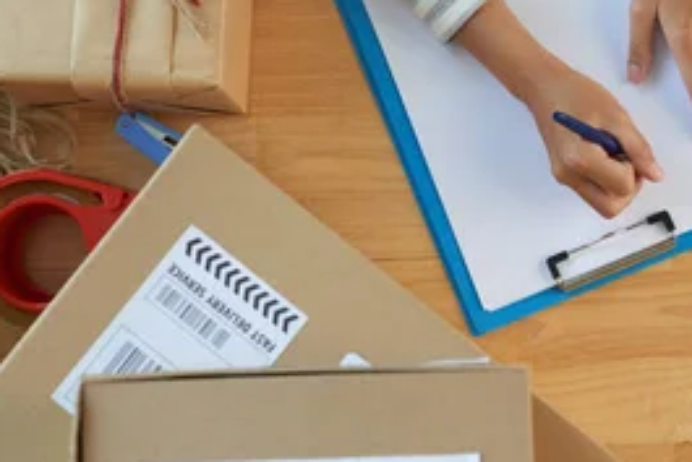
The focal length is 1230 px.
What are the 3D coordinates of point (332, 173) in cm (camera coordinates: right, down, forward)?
(-1, -4, 79)

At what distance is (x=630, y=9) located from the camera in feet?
2.54

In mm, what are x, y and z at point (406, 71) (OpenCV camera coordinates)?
(39, -101, 787)

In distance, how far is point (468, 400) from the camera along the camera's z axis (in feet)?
1.35

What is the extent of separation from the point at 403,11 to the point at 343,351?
29 cm

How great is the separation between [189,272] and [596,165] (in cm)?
27

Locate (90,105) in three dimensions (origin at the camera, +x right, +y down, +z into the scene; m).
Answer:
(-0.16, -0.08, 0.78)

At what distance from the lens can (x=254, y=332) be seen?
0.57 m

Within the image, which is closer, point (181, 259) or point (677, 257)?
point (181, 259)

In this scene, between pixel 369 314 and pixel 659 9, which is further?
pixel 659 9

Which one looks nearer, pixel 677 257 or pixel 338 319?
pixel 338 319

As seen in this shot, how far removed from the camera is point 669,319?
2.50 ft

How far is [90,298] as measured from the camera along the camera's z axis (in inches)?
22.8

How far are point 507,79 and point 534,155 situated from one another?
5 centimetres

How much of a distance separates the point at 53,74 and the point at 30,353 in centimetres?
18

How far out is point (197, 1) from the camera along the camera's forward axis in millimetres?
696

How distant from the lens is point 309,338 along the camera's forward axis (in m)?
0.58

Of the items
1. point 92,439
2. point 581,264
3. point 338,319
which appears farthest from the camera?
point 581,264

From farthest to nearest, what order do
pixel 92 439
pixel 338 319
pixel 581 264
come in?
1. pixel 581 264
2. pixel 338 319
3. pixel 92 439

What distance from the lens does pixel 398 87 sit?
2.58 ft

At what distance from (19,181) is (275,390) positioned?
1.29ft

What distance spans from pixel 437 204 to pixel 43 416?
0.29m

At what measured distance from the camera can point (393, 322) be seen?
1.91 feet
